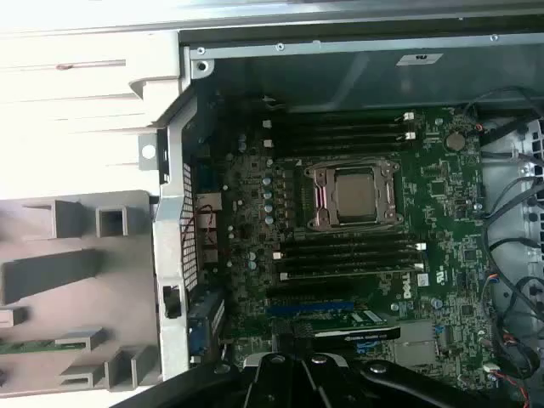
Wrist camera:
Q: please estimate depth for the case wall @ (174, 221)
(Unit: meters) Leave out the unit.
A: 0.204
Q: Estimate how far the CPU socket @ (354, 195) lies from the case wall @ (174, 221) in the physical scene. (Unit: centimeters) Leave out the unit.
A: 20.9
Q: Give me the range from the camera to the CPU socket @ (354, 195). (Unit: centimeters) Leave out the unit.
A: 35.3
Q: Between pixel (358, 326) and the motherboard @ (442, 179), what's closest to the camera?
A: pixel (358, 326)
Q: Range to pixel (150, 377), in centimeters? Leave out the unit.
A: 36.1
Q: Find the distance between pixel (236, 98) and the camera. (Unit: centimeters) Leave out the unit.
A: 30.7
